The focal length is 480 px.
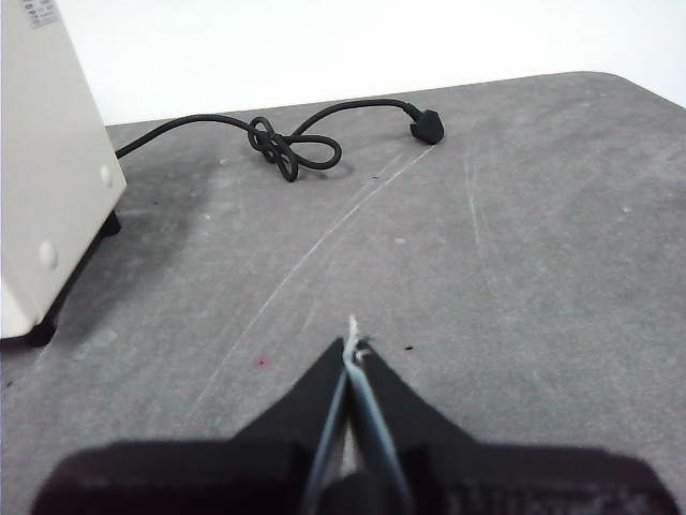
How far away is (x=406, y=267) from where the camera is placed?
0.351 metres

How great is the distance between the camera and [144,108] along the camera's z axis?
2.264ft

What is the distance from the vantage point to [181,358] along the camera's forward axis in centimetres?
29.5

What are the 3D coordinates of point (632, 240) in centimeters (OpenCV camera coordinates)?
(20.2, -1.1, 35.0)

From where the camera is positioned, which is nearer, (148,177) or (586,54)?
(148,177)

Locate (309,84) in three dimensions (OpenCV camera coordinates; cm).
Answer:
(-6.0, -24.3, 68.7)

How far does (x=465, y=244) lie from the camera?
0.368 metres

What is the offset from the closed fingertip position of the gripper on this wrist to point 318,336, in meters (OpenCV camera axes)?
(-0.020, 0.024, 0.167)

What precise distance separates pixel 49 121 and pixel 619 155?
0.482 metres

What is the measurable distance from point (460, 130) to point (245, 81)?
0.314 meters

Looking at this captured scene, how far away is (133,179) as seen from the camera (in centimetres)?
52.8

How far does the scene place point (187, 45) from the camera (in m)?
0.647

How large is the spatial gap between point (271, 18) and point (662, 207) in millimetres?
511

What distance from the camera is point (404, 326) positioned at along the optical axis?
301 mm

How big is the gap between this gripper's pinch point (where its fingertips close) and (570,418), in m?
0.158

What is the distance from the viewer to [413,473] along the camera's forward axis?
2.56 inches

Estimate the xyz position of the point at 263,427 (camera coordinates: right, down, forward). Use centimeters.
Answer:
(-1.5, 2.9, 8.3)

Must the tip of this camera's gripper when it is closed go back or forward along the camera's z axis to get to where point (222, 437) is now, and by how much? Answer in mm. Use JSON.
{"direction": "forward", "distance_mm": 113}

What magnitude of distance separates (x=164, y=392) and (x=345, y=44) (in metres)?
0.539

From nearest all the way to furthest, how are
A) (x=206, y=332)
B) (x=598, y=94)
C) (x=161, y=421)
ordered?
(x=161, y=421)
(x=206, y=332)
(x=598, y=94)

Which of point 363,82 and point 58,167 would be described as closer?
point 58,167

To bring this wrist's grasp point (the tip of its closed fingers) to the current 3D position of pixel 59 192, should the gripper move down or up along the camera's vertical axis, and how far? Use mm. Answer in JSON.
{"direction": "up", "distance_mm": 69}

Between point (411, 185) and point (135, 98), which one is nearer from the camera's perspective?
point (411, 185)

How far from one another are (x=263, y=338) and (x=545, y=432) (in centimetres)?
16.8

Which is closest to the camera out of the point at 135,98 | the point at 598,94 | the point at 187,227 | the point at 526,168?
the point at 187,227

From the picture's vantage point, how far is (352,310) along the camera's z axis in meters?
0.318

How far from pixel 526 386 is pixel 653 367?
69 mm
